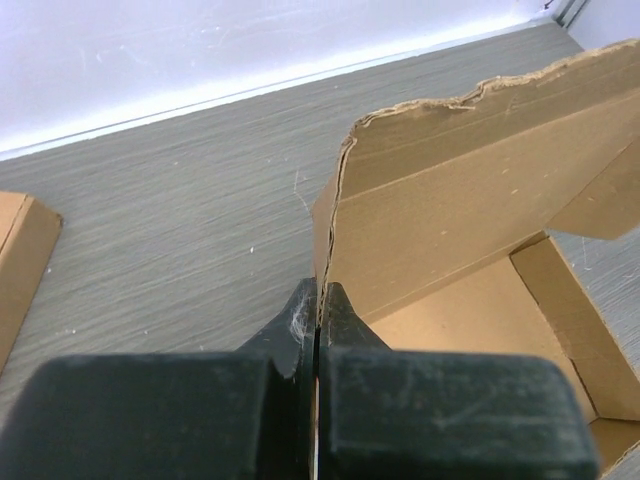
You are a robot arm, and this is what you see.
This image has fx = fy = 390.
Operator: whether pixel (622, 96) is farther from the viewer than pixel (237, 193)
A. No
B. Yes
Robot: A.
Operator: How far is pixel (395, 15) away from pixel (216, 226)?
A. 63.0 centimetres
B. 39.1 centimetres
Robot: B.
Operator: Now find how far pixel (525, 120) is from pixel (268, 50).
A. 26.1 centimetres
B. 15.8 centimetres
C. 9.6 centimetres
D. 43.1 centimetres
Robot: D.
Operator: distance camera pixel (395, 15)
A. 54.6 centimetres
B. 198.6 centimetres
C. 104.2 centimetres
D. 28.7 centimetres
Robot: A.
Operator: is pixel (525, 120) closer than 40 centimetres to the camera
A. No
B. Yes
Robot: B.
Operator: What depth does the camera see pixel (216, 226) at?
A. 43.1 centimetres
B. 30.4 centimetres
Robot: A.
Operator: Check whether the distance from the camera to pixel (268, 50) is below 100 centimetres.
A. Yes
B. No
Robot: A.
